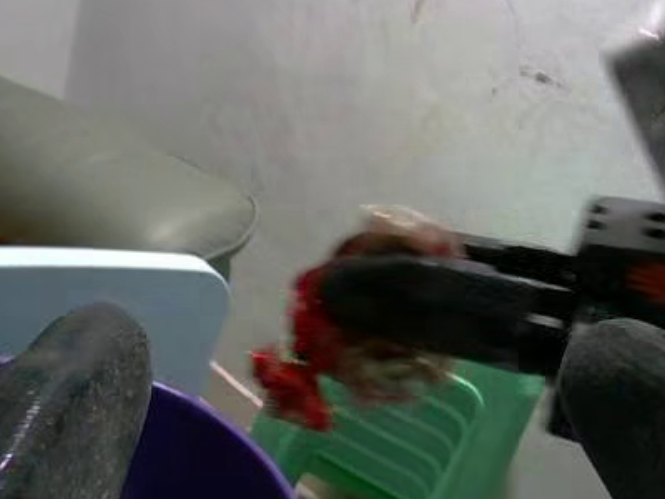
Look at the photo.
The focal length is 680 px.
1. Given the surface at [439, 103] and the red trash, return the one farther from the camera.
The surface at [439, 103].
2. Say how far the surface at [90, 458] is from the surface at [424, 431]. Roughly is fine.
77 cm.
